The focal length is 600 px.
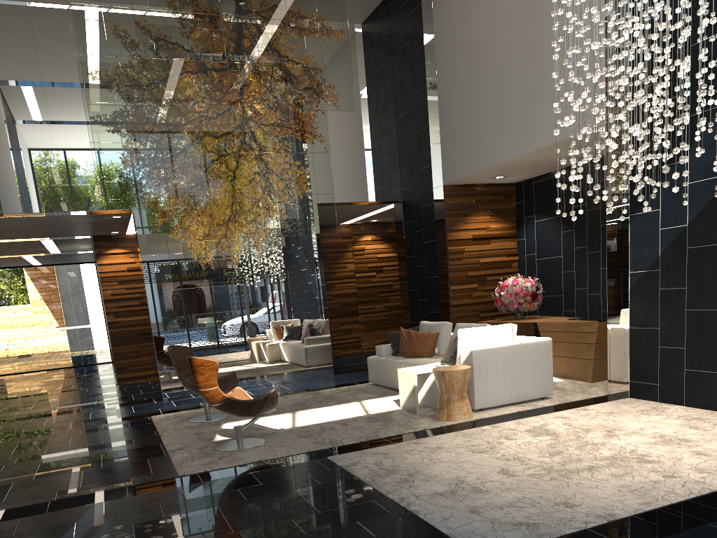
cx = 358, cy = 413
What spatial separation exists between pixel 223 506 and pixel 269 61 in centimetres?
680

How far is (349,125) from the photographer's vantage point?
9.73 meters

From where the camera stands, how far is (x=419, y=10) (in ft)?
29.1

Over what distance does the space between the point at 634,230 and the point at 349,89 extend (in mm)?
4880

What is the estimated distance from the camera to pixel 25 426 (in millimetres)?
8016

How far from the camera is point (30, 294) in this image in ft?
53.4

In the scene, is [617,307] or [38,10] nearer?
[617,307]

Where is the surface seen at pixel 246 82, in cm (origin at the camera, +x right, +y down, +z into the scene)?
(-151, -448, 816)

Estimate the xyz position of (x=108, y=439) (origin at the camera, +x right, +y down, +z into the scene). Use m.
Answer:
(-2.79, 0.28, 6.72)

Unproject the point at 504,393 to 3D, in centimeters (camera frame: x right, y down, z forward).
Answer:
(155, -22, 642)

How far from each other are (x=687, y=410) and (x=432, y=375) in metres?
2.48

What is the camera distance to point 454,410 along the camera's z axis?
6.03 metres

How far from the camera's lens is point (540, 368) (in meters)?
6.56

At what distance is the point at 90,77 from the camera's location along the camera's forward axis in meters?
7.45

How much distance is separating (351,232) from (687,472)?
1032cm

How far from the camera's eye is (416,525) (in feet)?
11.5

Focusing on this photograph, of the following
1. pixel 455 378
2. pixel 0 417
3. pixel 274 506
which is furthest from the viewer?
pixel 0 417

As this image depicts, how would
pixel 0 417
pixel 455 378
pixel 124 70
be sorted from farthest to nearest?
pixel 0 417, pixel 124 70, pixel 455 378

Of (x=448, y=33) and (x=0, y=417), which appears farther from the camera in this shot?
(x=0, y=417)

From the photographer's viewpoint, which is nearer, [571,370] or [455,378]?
[455,378]

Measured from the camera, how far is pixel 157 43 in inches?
302

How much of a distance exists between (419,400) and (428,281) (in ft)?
11.9

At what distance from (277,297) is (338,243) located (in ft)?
12.6
